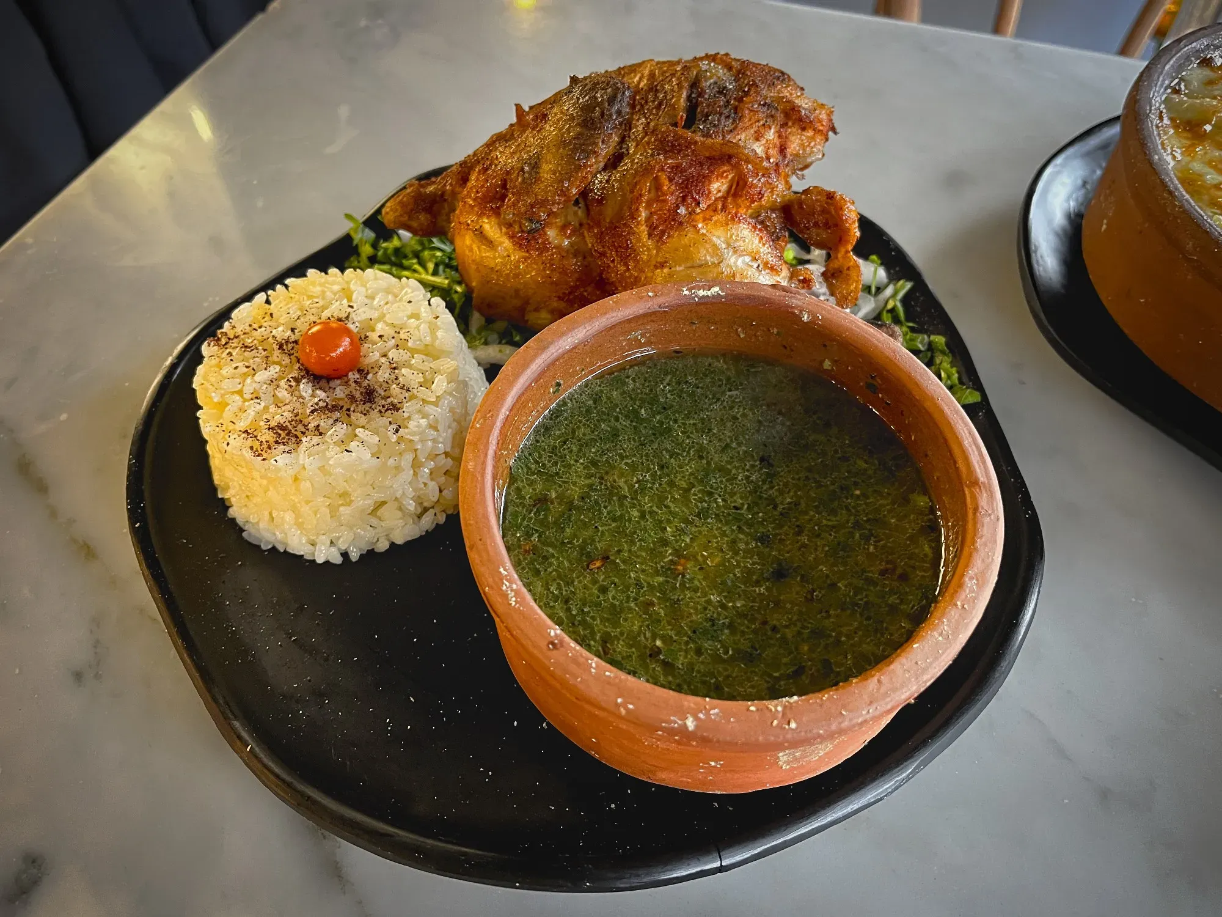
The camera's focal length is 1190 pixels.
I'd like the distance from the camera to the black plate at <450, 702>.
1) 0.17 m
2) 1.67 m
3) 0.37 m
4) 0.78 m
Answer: 3)
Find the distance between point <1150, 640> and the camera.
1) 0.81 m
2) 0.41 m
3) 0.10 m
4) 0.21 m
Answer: 2)
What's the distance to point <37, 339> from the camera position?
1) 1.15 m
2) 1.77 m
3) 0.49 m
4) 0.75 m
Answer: 3)
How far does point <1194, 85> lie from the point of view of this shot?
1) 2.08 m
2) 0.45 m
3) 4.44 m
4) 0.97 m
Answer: 2)
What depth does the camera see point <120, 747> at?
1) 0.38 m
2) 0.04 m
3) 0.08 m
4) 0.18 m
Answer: 1)
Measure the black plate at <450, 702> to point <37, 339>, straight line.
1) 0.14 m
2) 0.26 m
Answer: 2)
